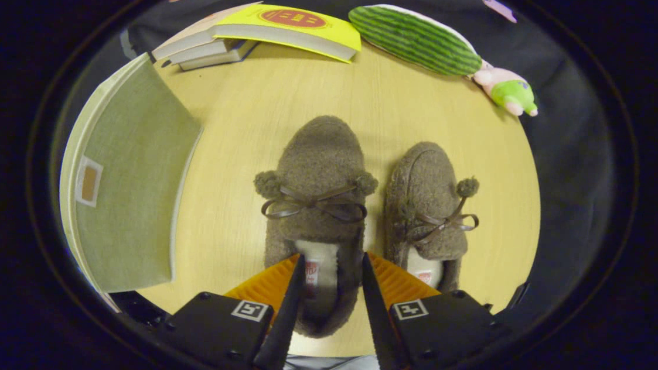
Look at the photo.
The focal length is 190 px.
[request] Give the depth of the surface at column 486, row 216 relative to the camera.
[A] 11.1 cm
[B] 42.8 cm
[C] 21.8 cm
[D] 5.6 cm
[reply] [C]
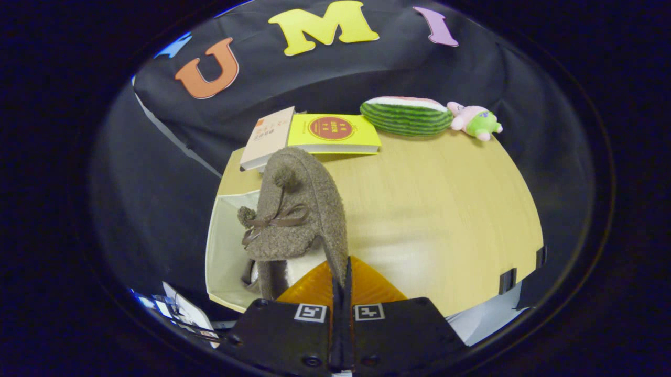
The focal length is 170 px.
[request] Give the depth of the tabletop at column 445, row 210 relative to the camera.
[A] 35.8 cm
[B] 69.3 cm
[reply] [A]
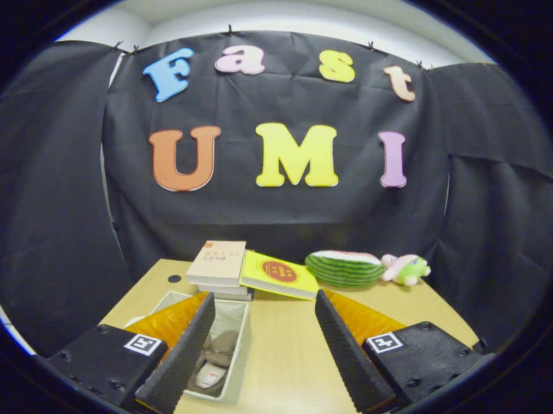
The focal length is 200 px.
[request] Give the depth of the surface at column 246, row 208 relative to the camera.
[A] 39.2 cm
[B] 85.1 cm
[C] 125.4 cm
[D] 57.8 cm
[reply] [B]
